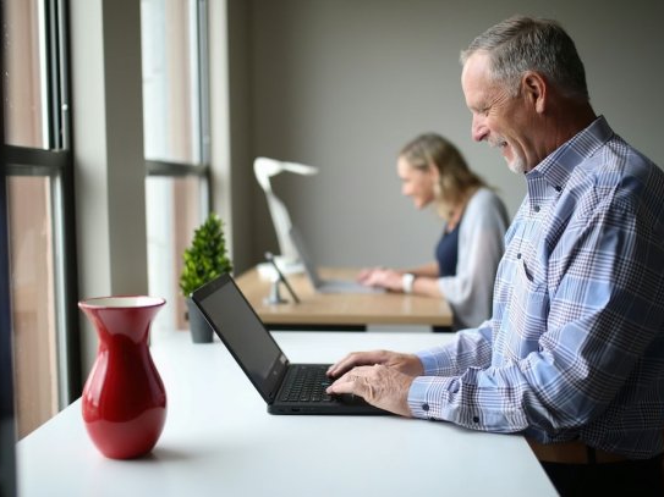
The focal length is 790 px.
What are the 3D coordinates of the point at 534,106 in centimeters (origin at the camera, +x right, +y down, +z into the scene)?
(37, -26, 143)

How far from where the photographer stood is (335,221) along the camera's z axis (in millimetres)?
4602

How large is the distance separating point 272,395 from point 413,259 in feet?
10.3

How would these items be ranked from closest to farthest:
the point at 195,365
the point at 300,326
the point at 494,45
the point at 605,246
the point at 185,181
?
the point at 605,246 < the point at 494,45 < the point at 195,365 < the point at 300,326 < the point at 185,181

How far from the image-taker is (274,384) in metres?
1.59

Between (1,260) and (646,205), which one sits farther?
(646,205)

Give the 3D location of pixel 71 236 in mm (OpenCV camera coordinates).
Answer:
(-672, -32, 2058)

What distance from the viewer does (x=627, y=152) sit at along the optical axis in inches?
52.6

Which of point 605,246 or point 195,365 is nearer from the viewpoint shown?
point 605,246

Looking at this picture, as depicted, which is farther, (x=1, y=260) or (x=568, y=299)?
(x=568, y=299)

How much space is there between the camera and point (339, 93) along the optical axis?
179 inches

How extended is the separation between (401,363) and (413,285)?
1.52m

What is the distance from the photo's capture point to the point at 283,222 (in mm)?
3482

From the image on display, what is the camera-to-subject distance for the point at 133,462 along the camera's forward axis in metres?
1.18

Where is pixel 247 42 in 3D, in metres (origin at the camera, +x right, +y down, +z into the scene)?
(-0.48, -1.17, 4.49)

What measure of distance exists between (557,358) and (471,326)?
1.75 m

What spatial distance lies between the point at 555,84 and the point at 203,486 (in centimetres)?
90

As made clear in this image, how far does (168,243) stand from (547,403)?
211 centimetres

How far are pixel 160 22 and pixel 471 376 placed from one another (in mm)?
2288

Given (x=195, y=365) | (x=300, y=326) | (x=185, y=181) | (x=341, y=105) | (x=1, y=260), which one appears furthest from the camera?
(x=341, y=105)

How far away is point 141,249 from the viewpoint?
7.66 feet

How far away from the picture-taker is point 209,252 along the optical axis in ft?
7.29

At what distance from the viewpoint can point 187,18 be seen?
11.9ft
